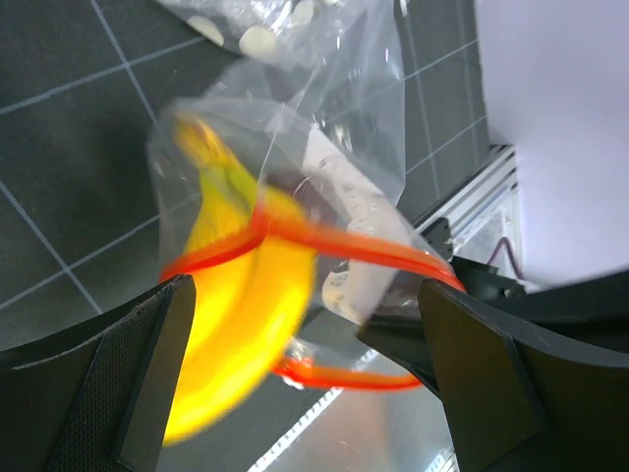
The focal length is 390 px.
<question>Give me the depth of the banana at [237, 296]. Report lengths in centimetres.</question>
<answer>18.1 cm</answer>
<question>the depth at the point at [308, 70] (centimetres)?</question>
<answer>36.7 cm</answer>
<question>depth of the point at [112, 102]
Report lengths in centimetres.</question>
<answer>27.5 cm</answer>
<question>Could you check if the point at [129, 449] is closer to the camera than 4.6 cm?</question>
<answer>no</answer>
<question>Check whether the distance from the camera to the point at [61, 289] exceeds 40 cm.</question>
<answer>no</answer>
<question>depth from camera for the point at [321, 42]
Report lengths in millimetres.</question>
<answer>369 mm</answer>
